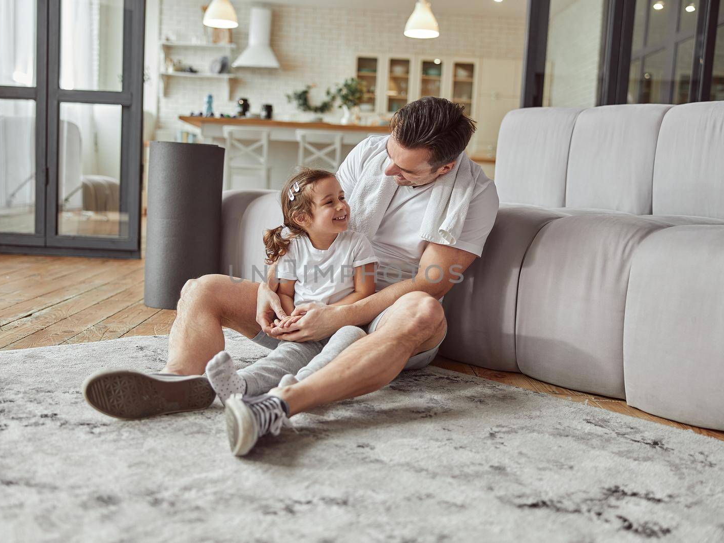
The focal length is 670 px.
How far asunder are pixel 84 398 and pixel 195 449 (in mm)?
251

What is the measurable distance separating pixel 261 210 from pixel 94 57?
1969mm

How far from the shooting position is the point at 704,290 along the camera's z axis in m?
1.44

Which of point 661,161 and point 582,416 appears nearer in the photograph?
point 582,416

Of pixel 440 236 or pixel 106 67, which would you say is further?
pixel 106 67

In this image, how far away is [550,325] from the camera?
173cm

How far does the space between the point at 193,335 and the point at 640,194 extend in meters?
1.61

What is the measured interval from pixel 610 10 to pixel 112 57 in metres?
2.68

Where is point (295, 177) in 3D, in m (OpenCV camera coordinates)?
(-0.16, -0.23, 1.66)

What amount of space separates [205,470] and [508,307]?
1.00 meters

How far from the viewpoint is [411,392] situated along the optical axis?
1.60 metres

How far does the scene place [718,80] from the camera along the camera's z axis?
344cm

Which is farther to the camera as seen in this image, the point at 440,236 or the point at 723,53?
the point at 723,53

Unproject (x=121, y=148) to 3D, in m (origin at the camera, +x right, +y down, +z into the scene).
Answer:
(-1.37, -0.70, 3.78)

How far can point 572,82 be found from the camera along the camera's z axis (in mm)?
3451

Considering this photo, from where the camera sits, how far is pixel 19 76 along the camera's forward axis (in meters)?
3.67

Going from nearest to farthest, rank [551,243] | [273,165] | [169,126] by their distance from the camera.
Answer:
[551,243]
[273,165]
[169,126]

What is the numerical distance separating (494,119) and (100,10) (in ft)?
18.9

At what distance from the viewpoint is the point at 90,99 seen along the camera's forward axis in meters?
3.70

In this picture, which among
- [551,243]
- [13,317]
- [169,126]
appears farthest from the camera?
[169,126]

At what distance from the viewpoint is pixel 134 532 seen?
2.88 ft

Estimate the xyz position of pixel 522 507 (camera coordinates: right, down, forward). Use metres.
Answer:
(0.24, 0.36, 1.03)

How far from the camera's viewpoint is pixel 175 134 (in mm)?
8348
